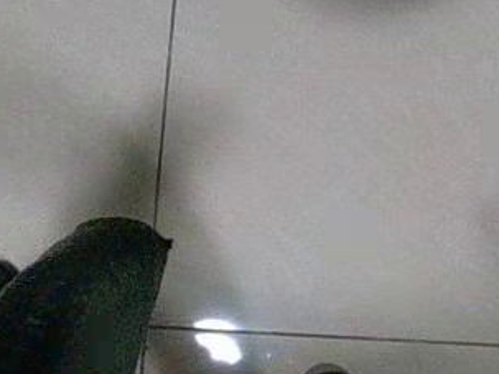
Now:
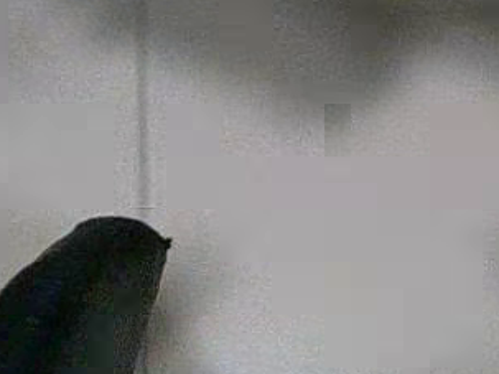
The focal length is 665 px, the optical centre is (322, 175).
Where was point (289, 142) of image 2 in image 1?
[322, 35]
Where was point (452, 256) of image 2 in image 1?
[474, 173]
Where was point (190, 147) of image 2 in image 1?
[219, 26]
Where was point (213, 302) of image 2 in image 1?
[225, 186]
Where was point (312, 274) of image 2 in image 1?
[329, 172]
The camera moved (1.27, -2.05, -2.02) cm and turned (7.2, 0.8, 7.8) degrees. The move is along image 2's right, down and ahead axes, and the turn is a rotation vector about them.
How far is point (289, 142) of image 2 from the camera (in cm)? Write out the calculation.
Same point in image 1: (322, 35)
Lens distortion: small
With the camera's turn undone = (322, 35) rotated by (-7.2, -0.8, -7.8) degrees = (300, 122)
Disparity in y = 122 - 142 = -20 px
Pixels from centre = 122 - 175 = -53 px
Depth = (focal length * move down - pixels from centre * move ahead) / disparity = (665 * (-2.05) - (-53) * (-2.02)) / (-20) = (-1363.25 - 107.06) / (-20) = -1470.31 / (-20) = 73.5 cm
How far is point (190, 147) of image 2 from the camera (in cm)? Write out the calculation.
Same point in image 1: (219, 26)
Lens distortion: small
With the camera's turn undone = (219, 26) rotated by (-7.2, -0.8, -7.8) degrees = (198, 127)
Disparity in y = 127 - 147 = -20 px
Pixels from centre = 127 - 175 = -48 px
Depth = (focal length * move down - pixels from centre * move ahead) / disparity = (665 * (-2.05) - (-48) * (-2.02)) / (-20) = (-1363.25 - 96.96) / (-20) = -1460.21 / (-20) = 73.0 cm
